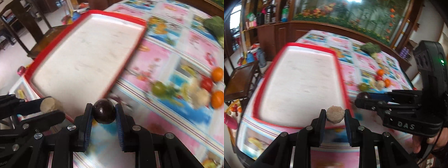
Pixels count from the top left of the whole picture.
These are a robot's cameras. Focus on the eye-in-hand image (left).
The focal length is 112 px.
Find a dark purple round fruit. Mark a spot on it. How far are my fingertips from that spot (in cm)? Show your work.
Where the fingertips would meet: at (103, 108), depth ≈ 12.9 cm
Dark purple round fruit: at (103, 113), depth ≈ 10.6 cm
Forward = object depth - fingertip depth = 10.6 - 12.9 = -2.3 cm
Right of the fingertips ≈ 0.1 cm
Down from the fingertips ≈ -0.1 cm
Straight-line distance = √(forward² + right² + down²) = √((-2.3)² + 0.1² + (-0.1)²) = 2.3 cm
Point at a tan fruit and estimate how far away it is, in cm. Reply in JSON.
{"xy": [49, 104], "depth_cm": 12.7}
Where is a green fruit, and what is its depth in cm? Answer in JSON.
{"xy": [158, 88], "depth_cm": 18.1}
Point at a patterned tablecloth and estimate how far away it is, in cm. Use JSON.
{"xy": [167, 58], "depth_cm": 21.1}
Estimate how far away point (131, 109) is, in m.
0.173
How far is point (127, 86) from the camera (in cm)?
19.7
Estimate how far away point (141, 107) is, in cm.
17.1
